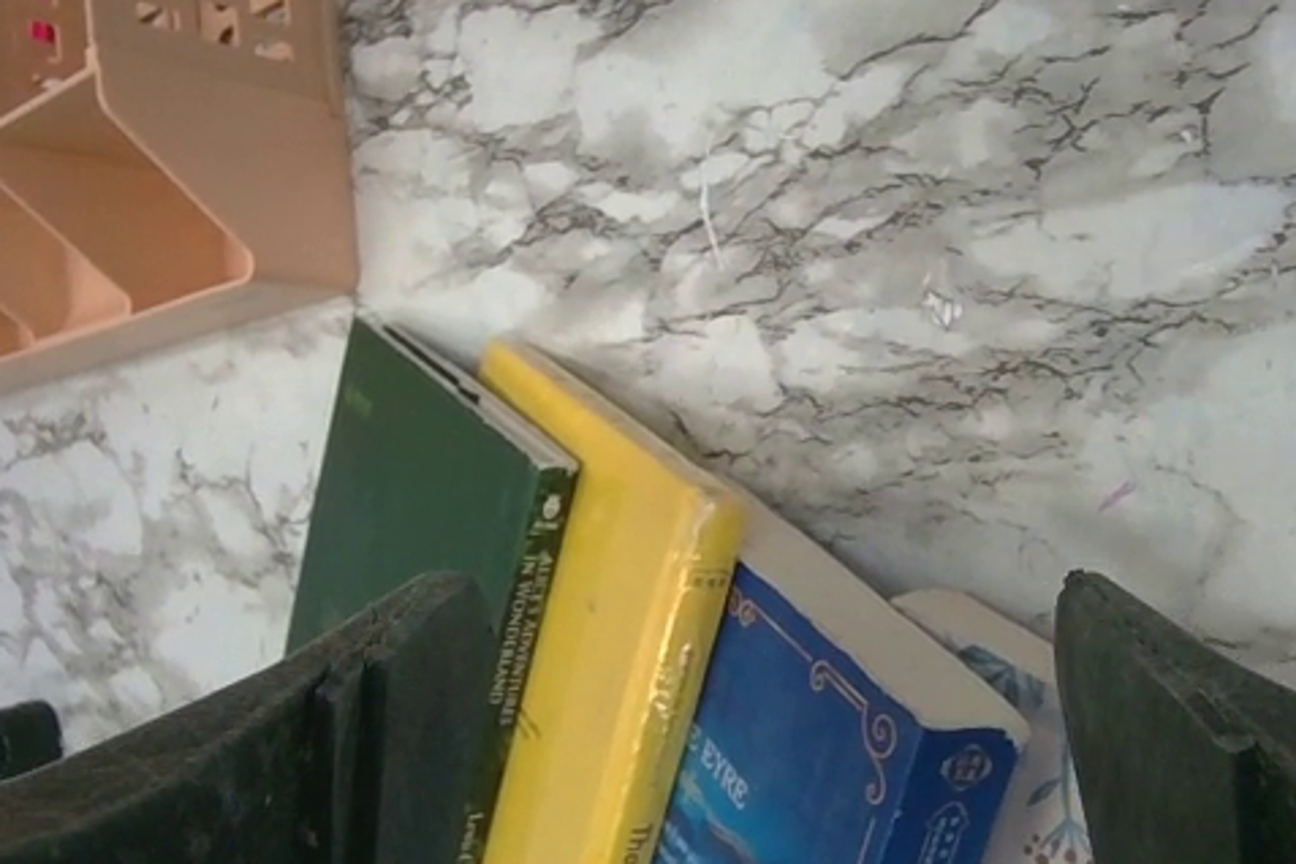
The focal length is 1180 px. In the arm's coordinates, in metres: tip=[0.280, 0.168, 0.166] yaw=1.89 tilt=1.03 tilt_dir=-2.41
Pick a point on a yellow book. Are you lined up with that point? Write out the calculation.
Yellow book: at (637, 593)
Going straight down, the gripper lands at: (1150, 545)
Gap right in the image ≈ -0.106 m
Gap up in the image ≈ -0.010 m
Image right, in the arm's axes = (cos(yaw), sin(yaw)) = (cos(1.89), sin(1.89)) = (-0.314, 0.949)
Image up, in the arm's axes = (-sin(yaw), cos(yaw)) = (-0.949, -0.314)
Move = gap right · image right + gap up · image up = -0.106 · (-0.314, 0.949) + (-0.010) · (-0.949, -0.314) = (0.043, -0.097) m
Goal = tip + move = (0.280, 0.168) + (0.043, -0.097) = (0.323, 0.071) m
Length of the move = √(0.043² + (-0.097)²) = 0.106 m
Lined up (within 0.02 m)? 0.106 ≥ 0.02, so no
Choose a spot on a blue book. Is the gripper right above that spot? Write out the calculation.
Blue book: at (854, 734)
Going straight down, the gripper lands at: (1150, 545)
Gap right in the image ≈ -0.036 m
Gap up in the image ≈ -0.035 m
Image right, in the arm's axes = (cos(yaw), sin(yaw)) = (cos(1.89), sin(1.89)) = (-0.314, 0.949)
Image up, in the arm's axes = (-sin(yaw), cos(yaw)) = (-0.949, -0.314)
Move = gap right · image right + gap up · image up = -0.036 · (-0.314, 0.949) + (-0.035) · (-0.949, -0.314) = (0.045, -0.023) m
Goal = tip + move = (0.280, 0.168) + (0.045, -0.023) = (0.325, 0.145) m
Length of the move = √(0.045² + (-0.023)²) = 0.051 m
Lined up (within 0.02 m)? 0.051 ≥ 0.02, so no
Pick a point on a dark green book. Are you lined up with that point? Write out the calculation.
Dark green book: at (444, 484)
Going straight down, the gripper lands at: (1150, 545)
Gap right in the image ≈ -0.197 m
Gap up in the image ≈ 0.017 m
Image right, in the arm's axes = (cos(yaw), sin(yaw)) = (cos(1.89), sin(1.89)) = (-0.314, 0.949)
Image up, in the arm's axes = (-sin(yaw), cos(yaw)) = (-0.949, -0.314)
Move = gap right · image right + gap up · image up = -0.197 · (-0.314, 0.949) + 0.017 · (-0.949, -0.314) = (0.046, -0.192) m
Goal = tip + move = (0.280, 0.168) + (0.046, -0.192) = (0.326, -0.024) m
Length of the move = √(0.046² + (-0.192)²) = 0.197 m
Lined up (within 0.02 m)? 0.197 ≥ 0.02, so no
